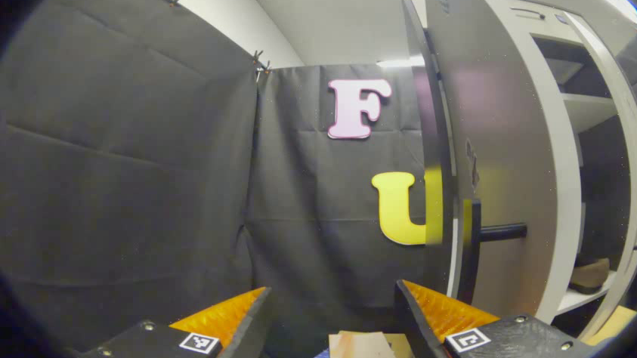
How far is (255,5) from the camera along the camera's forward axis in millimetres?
1549

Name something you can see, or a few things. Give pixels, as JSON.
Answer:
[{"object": "white shelf", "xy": [573, 301]}]

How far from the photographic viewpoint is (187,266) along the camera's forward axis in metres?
0.656

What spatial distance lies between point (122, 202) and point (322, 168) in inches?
28.94

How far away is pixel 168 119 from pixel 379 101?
2.867ft

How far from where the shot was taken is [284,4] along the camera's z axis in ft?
5.503

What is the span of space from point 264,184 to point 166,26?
837 mm

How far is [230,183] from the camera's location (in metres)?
0.887

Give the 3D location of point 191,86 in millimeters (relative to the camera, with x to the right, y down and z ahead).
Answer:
(-474, -379, 741)

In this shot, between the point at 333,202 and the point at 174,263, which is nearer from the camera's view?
the point at 174,263

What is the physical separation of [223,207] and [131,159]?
0.394 meters

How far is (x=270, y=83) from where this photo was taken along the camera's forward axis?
1.098 m

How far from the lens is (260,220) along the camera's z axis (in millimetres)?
924

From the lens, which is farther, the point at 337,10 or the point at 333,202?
the point at 337,10

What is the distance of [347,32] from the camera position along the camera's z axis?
208.0 centimetres

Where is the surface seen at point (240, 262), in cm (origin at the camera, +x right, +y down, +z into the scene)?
(-30.4, 37.1, 85.6)

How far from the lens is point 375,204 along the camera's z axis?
2.978 feet

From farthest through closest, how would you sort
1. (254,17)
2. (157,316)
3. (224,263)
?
(254,17)
(224,263)
(157,316)
